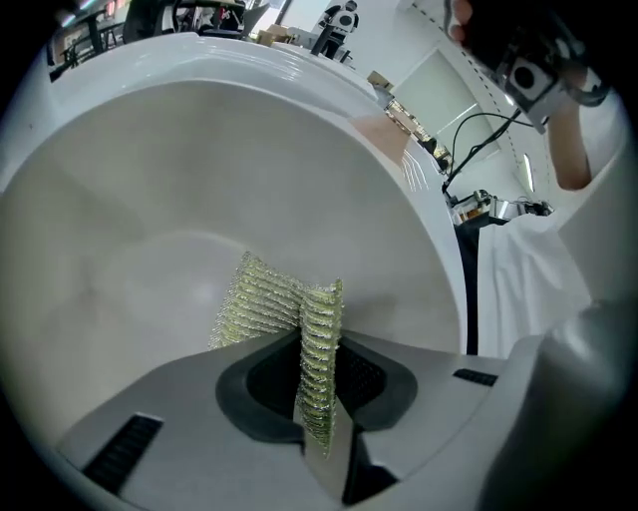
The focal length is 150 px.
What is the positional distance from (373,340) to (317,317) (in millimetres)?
37

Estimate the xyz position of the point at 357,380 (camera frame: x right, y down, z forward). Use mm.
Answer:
(24, 72, 70)

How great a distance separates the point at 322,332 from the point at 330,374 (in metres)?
0.029

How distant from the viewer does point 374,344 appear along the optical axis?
0.075m

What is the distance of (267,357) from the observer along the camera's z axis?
0.064 meters

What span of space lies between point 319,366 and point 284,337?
28 millimetres

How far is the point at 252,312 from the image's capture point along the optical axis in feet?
0.322

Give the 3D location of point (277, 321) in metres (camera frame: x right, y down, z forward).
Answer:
(-0.027, 0.046, 0.098)

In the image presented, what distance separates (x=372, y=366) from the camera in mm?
61

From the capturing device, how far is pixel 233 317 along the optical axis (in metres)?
0.097

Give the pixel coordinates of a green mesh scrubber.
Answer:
[266,300]

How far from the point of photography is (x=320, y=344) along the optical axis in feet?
0.267

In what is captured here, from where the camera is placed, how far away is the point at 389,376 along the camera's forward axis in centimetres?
5.1

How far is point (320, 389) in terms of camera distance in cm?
7.7
